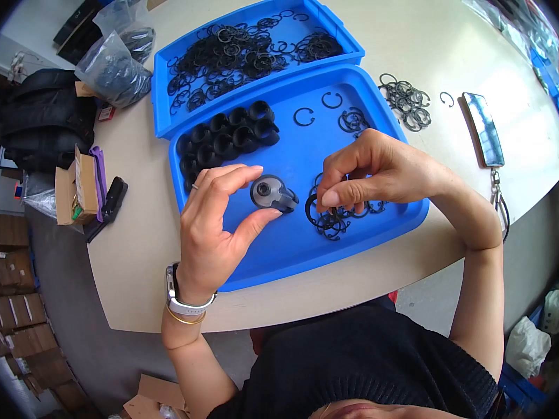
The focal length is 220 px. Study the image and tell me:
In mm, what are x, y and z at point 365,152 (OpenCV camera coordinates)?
(72, -47, 164)

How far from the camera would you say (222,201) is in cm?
16.4

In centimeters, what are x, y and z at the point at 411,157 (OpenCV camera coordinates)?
(11.1, -4.3, 15.2)

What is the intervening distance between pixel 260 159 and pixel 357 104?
196mm

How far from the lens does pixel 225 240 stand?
19.2 centimetres

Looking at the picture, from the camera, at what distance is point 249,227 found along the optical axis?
200mm

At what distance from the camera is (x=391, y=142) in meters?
0.156

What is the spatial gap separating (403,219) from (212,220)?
274 mm

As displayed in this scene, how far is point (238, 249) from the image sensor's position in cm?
19.7

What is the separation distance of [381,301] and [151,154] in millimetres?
604

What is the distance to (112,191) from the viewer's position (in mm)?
396

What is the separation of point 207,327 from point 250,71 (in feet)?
1.655

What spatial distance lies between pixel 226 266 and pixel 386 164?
16.9 cm

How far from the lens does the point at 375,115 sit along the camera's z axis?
30.6 cm

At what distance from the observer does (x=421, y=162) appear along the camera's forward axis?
150 mm

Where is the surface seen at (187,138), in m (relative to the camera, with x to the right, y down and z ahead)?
(-0.164, -0.127, 0.343)

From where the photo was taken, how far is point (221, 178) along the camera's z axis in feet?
0.536

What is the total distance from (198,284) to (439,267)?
366 mm
